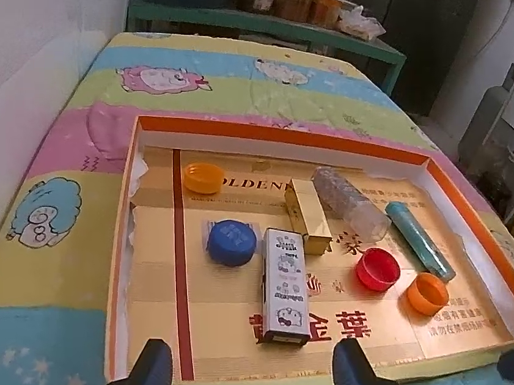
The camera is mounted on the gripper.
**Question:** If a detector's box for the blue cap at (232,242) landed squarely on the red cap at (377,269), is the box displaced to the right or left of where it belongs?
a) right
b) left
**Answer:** a) right

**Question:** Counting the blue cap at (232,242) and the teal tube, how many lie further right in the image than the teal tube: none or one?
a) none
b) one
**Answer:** a) none

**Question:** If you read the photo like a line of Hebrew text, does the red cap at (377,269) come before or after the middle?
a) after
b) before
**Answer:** b) before

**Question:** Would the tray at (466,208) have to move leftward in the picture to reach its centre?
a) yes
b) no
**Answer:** a) yes

